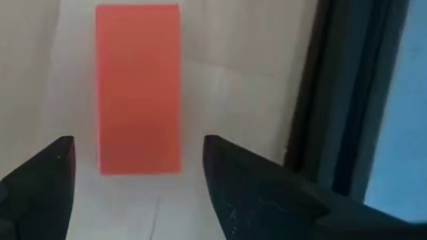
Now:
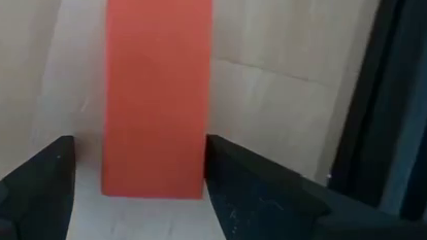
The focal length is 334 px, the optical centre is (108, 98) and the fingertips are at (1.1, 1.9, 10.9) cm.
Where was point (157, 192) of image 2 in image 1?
[144, 168]
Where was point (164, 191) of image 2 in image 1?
[150, 167]
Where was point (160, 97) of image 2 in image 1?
[141, 93]
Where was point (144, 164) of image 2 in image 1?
[132, 147]
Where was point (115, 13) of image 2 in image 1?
[102, 29]
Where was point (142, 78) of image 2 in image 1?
[127, 79]
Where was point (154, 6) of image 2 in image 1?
[134, 20]
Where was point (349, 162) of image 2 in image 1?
[299, 138]
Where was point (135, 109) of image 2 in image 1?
[122, 105]
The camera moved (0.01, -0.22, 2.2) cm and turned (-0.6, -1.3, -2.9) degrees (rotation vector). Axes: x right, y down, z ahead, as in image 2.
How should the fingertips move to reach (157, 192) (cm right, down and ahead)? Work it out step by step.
Match in image 1: (144, 168)
Lens distortion: small
Without the rotation = (144, 168) rotated by (0.6, 1.3, 2.9) degrees = (148, 166)
Disparity in y = 166 - 192 = -26 px
Pixels from centre = 166 - 98 = 68 px
Depth = (focal length * move down - pixels from centre * move ahead) / disparity = (334 * (-0.22) - 68 * 2.2) / (-26) = (-73.48 - 149.6) / (-26) = -223.08 / (-26) = 8.6 cm
Right of the camera = (x - centre x) * depth / focal length = (157 - 108) * 8.6 / 334 = 1.3 cm
Down from the camera = (y - centre y) * depth / focal length = (192 - 98) * 8.6 / 334 = 2.4 cm
From the fingertips = (right, down, depth) - fingertips = (1.3, 2.4, 8.6) - (1.1, 1.9, 10.9) = (0.2, 0.5, -2.3) cm
Is that point where the fingertips would close? yes
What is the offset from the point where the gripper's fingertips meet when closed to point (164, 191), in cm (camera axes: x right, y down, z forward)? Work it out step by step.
Match in image 1: (150, 167)
Lens distortion: small
Without the rotation = (150, 167) rotated by (0.6, 1.3, 2.9) degrees = (154, 166)
Disparity in y = 166 - 191 = -25 px
Pixels from centre = 166 - 98 = 68 px
Depth = (focal length * move down - pixels from centre * move ahead) / disparity = (334 * (-0.22) - 68 * 2.2) / (-25) = (-73.48 - 149.6) / (-25) = -223.08 / (-25) = 8.9 cm
Right of the camera = (x - centre x) * depth / focal length = (164 - 108) * 8.9 / 334 = 1.5 cm
Down from the camera = (y - centre y) * depth / focal length = (191 - 98) * 8.9 / 334 = 2.5 cm
From the fingertips = (right, down, depth) - fingertips = (1.5, 2.5, 8.9) - (1.1, 1.9, 10.9) = (0.4, 0.6, -2.0) cm
Is that point where the fingertips would close? yes
